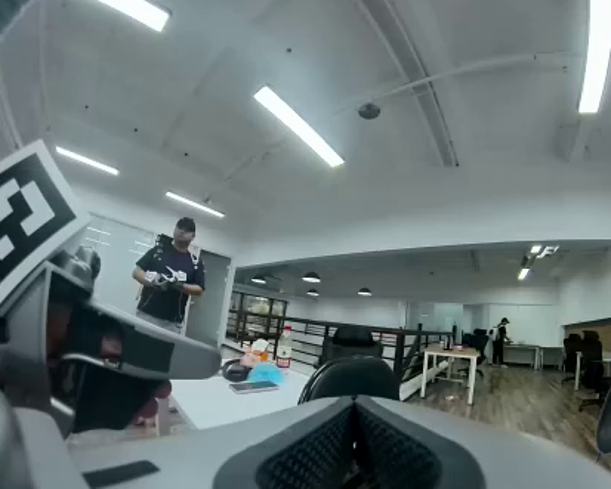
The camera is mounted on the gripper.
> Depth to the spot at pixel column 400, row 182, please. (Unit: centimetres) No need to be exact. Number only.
345
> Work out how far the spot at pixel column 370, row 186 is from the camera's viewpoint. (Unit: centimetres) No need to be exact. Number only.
383
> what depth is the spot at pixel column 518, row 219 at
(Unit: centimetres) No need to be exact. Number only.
204
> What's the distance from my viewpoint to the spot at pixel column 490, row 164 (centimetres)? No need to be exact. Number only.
249
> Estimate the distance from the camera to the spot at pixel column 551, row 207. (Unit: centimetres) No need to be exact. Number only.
177
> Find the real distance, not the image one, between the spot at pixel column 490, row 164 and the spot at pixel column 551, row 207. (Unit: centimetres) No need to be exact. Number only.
104
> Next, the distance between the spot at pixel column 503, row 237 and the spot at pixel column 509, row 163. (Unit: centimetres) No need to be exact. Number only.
114
